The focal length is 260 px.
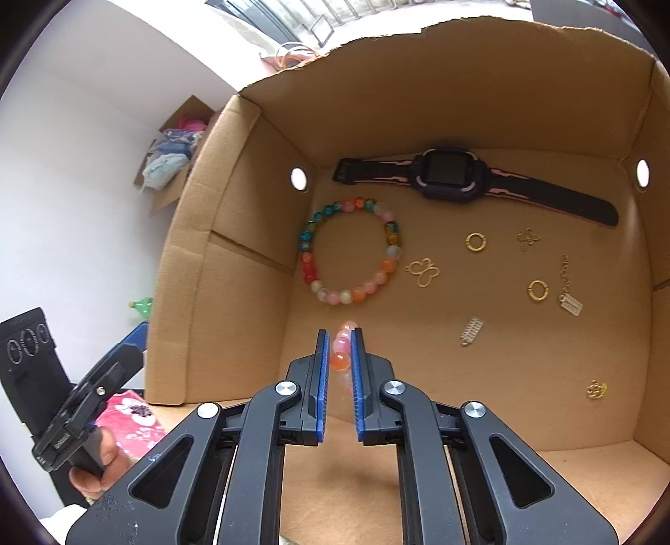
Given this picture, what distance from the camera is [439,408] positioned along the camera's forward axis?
7.6 centimetres

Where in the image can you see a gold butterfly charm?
(423, 273)

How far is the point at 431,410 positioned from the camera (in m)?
0.069

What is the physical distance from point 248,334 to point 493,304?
6.92 inches

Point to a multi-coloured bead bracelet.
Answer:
(310, 247)

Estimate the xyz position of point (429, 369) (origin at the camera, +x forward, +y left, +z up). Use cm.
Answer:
(15.3, -5.8, -6.6)

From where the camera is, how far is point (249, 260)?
0.187 m

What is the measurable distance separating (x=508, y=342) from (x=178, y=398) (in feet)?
0.716

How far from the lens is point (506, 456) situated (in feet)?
0.158

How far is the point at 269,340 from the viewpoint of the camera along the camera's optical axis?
20.3 centimetres

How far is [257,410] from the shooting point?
0.071 metres

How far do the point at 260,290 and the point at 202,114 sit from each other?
3.582ft

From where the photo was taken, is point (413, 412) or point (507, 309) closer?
point (413, 412)

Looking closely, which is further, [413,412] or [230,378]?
[230,378]

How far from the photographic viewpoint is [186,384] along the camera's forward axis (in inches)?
5.40

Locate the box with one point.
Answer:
[419, 105]

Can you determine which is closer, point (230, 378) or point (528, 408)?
point (528, 408)

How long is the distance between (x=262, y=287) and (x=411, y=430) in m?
0.164

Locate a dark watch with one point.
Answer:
(444, 172)

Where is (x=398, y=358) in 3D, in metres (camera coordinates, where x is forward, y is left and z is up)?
(0.167, -0.039, -0.061)

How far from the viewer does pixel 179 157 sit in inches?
30.27
